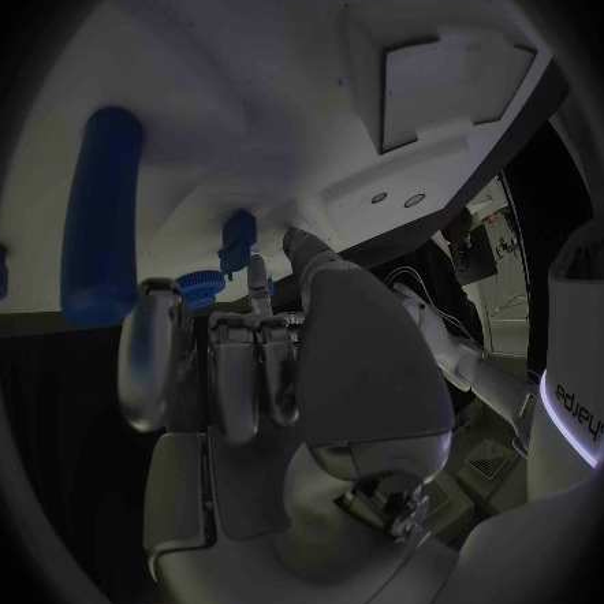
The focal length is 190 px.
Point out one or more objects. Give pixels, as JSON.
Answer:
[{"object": "long blue cylinder", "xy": [101, 213]}]

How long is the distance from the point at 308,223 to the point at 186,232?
0.096 meters

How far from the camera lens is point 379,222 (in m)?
0.187

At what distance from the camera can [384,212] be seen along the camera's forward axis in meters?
0.159

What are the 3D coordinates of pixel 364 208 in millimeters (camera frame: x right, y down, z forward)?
(51, -61, 138)

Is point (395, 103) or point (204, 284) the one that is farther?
point (204, 284)

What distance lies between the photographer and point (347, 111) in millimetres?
60

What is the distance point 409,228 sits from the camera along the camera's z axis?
27.7 centimetres

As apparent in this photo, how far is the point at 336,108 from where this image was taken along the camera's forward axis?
58 millimetres

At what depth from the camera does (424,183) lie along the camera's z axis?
12.0 cm

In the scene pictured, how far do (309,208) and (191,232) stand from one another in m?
0.084

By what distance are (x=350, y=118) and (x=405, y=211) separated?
139 mm

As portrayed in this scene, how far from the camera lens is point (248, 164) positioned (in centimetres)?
7.4

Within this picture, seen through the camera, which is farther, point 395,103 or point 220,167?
point 220,167

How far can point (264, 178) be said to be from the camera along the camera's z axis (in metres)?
0.086

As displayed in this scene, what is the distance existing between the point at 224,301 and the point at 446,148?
34.4 centimetres

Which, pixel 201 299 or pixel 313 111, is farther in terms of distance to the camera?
pixel 201 299

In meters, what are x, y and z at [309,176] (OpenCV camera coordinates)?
(0.005, -0.058, 0.097)
